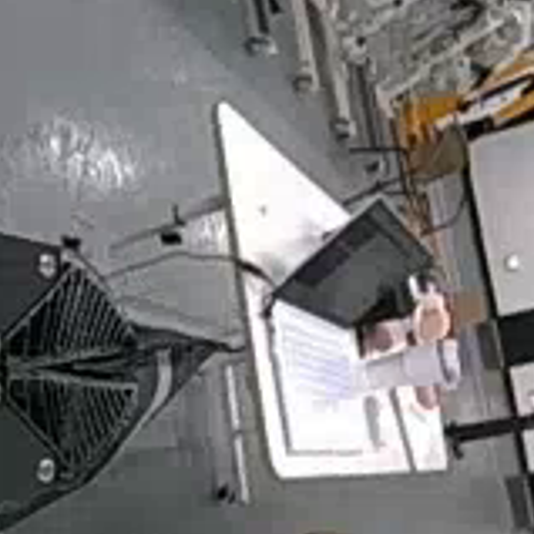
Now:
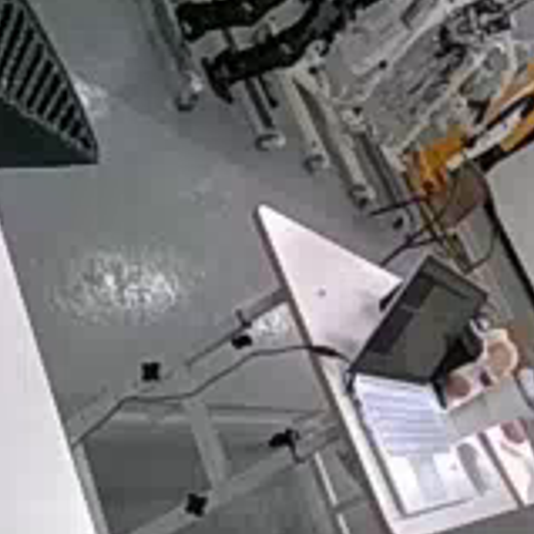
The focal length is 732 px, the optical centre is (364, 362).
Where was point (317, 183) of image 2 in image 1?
[300, 104]
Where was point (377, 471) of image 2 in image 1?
[274, 402]
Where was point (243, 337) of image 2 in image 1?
[174, 234]
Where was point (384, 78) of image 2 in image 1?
[395, 16]
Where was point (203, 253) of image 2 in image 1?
[162, 142]
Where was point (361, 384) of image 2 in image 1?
[280, 311]
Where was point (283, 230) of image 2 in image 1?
[242, 137]
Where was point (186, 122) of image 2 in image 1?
[178, 2]
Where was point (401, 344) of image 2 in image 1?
[330, 281]
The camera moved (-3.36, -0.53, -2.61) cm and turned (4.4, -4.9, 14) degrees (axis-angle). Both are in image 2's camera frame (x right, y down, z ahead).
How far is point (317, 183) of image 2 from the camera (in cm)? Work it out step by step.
Match in image 1: (300, 104)
Lens distortion: small
Without the rotation = (300, 104) rotated by (-4.4, 4.9, -14) degrees = (311, 181)
Disparity in x = 311 - 317 = -6 px, too small to triangulate
Depth ≈ 398.1 cm
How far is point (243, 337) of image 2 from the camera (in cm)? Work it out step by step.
Match in image 1: (174, 234)
Lens distortion: small
Without the rotation = (174, 234) rotated by (-4.4, 4.9, -14) degrees = (222, 333)
Disparity in x = 222 - 243 = -21 px
Pixels from centre = 222 - 364 = -142 px
Depth = (focal length · move right - pixels from centre · move ahead) / disparity = (732 · (-3.36) - (-142) · (-2.61)) / (-21) = (-2459.52 - 370.62) / (-21) = -2830.14 / (-21) = 134.8 cm
